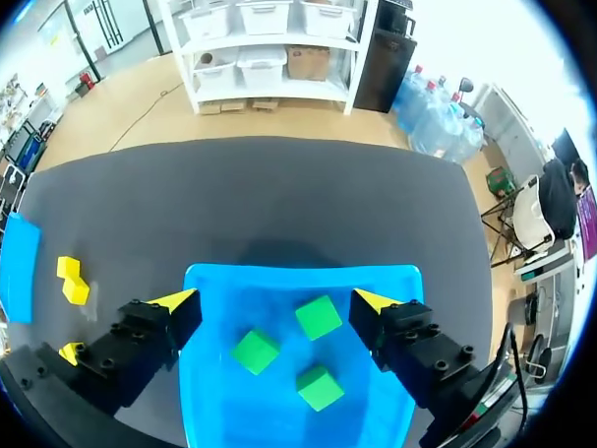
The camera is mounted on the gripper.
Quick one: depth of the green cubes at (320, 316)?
150 mm
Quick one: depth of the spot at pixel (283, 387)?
153 mm
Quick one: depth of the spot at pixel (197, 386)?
108 mm
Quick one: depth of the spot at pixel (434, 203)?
244 mm
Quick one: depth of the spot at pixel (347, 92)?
1159 mm
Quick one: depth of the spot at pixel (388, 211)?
232 mm
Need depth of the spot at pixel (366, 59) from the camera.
929 mm
